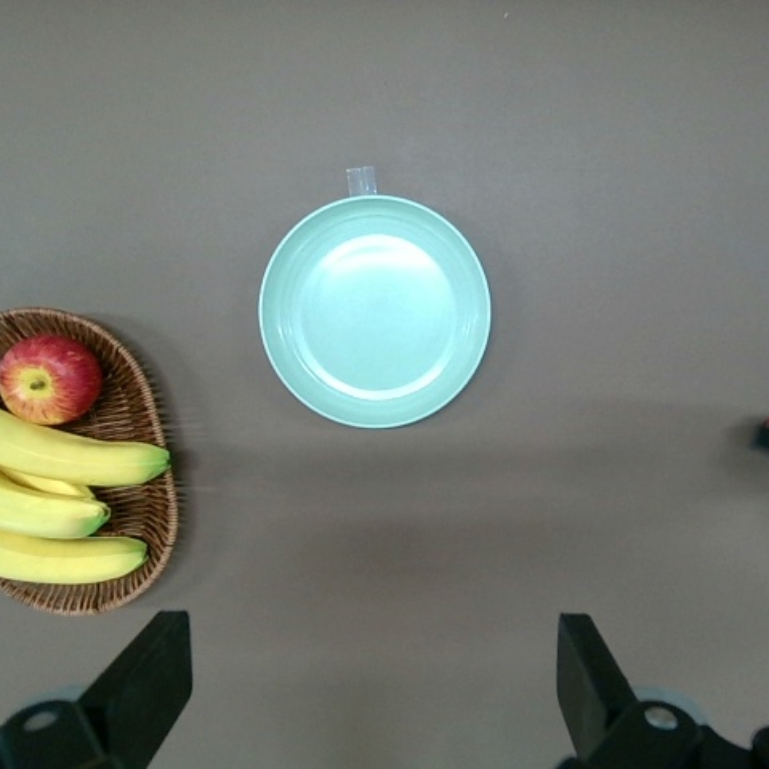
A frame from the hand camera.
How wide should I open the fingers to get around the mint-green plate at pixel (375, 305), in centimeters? Best guess: 19.7 cm.
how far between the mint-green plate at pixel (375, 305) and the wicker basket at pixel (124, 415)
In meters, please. I get 0.249 m.
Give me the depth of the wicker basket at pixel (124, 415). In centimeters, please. 55.9 cm from the camera.
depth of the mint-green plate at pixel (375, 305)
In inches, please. It's roughly 21.5 in from the lens.
